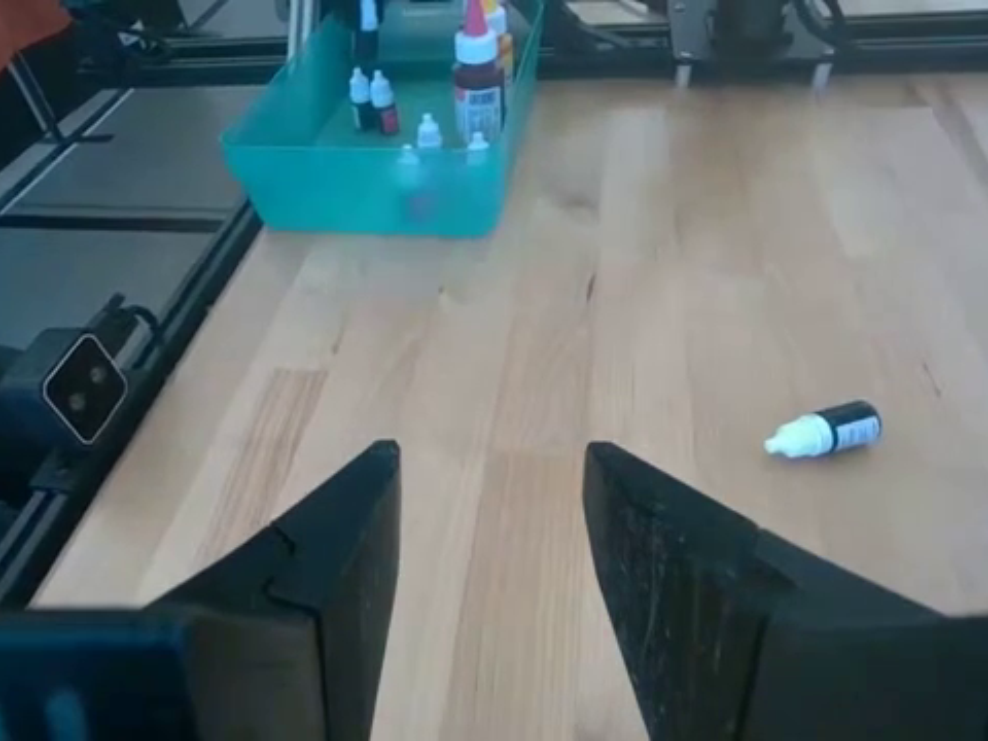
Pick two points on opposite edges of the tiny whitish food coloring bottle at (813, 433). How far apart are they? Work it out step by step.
Real span ≈ 5.1 cm
Opposite edges: (764, 446), (880, 417)
Apparent span = √((880 − 764)² + (446 − 417)²) = 120 px
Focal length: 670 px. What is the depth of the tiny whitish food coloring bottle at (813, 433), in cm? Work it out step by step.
Depth = focal length × real span / apparent span = 670 × 5.1 / 120 = 28.5 cm
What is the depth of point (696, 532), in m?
0.074
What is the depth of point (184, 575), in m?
0.290
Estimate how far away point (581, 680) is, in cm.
24.3
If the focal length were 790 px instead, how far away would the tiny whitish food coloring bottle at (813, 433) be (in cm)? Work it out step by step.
Depth = focal length × real span / apparent span = 790 × 5.1 / 120 = 33.6 cm
